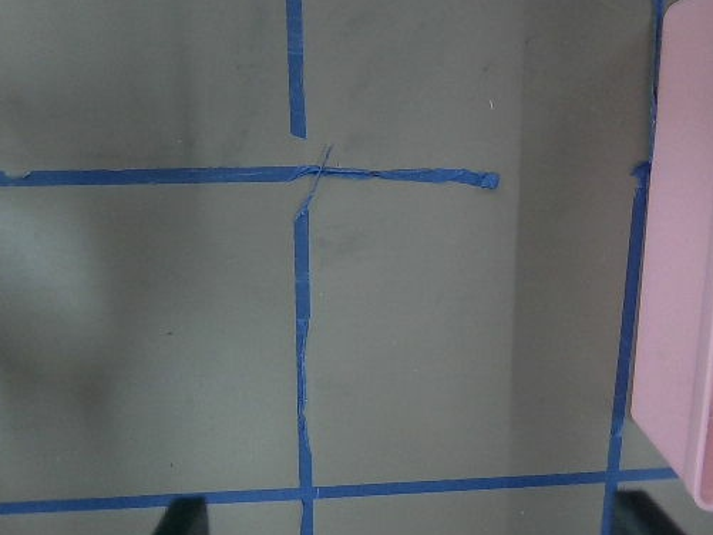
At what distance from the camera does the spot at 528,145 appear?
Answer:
About 45 cm.
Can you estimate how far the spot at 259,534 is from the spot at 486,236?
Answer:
About 28 cm.
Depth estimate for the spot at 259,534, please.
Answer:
About 50 cm.
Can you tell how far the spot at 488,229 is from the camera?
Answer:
About 46 cm.
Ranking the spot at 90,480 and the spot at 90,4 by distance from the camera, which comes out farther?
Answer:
The spot at 90,480.
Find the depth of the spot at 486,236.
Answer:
About 46 cm.
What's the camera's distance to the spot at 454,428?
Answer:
About 49 cm.
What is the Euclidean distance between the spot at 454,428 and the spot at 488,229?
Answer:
About 15 cm.
